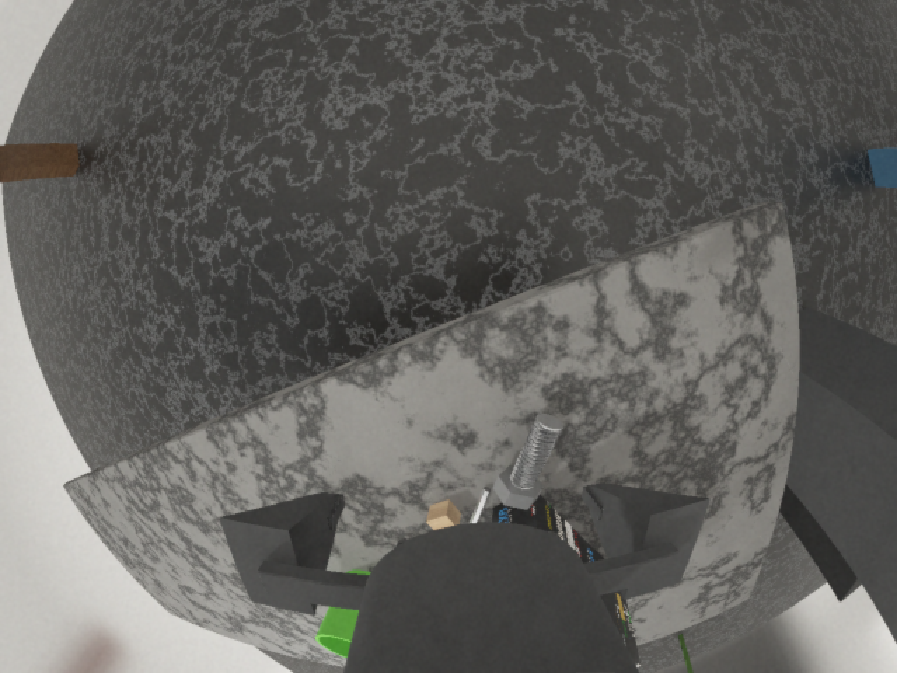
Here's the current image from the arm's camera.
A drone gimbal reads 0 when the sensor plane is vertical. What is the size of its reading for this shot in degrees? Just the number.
71
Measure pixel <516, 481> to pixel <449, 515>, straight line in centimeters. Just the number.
7
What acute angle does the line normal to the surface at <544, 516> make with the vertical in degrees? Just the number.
90
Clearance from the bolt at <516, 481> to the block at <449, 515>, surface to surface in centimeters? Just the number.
5
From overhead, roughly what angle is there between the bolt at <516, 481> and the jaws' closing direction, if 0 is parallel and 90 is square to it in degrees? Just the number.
75
